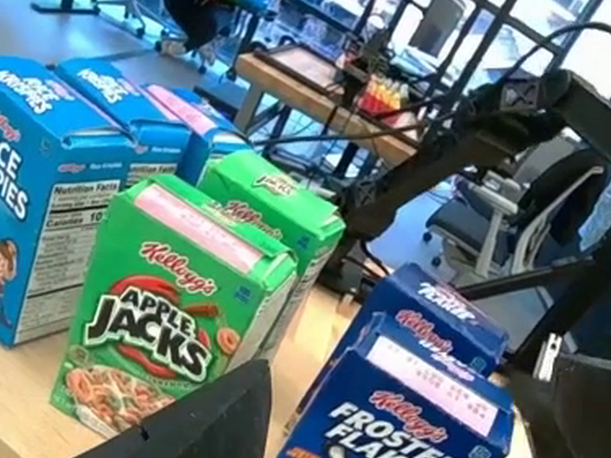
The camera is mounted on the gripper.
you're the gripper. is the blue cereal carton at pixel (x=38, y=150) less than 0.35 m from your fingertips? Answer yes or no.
Yes.
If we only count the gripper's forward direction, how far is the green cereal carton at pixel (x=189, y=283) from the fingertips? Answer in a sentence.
The fingertips would draw level with the green cereal carton at pixel (x=189, y=283) after a forward move of 4.3 in.
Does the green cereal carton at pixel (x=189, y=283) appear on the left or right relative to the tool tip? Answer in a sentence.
In the photo, the green cereal carton at pixel (x=189, y=283) is found to the left of the gripper.
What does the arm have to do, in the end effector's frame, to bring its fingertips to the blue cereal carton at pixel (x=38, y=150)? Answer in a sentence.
The fingertips will meet the blue cereal carton at pixel (x=38, y=150) after a gripper-frame move of 5.9 in to the left, 1.4 in up and 5.3 in forward.
